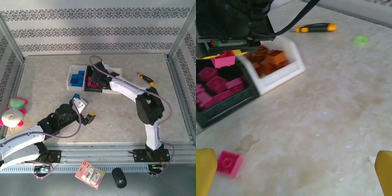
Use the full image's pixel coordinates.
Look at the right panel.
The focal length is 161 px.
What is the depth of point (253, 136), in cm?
29.3
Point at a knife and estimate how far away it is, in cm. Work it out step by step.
Position in the image: (315, 27)
Opposite edges: (295, 28), (336, 26)
Size in the image = √((336 − 295)² + (28 − 26)²) = 41 px
Actual size ≈ 13.5 cm
Depth = focal length × actual size ÷ size in the image = 161 × 13.5 ÷ 41 = 53.0 cm
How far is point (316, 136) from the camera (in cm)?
28.9
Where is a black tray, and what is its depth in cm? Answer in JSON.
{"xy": [228, 107], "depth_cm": 29.5}
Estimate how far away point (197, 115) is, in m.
0.269
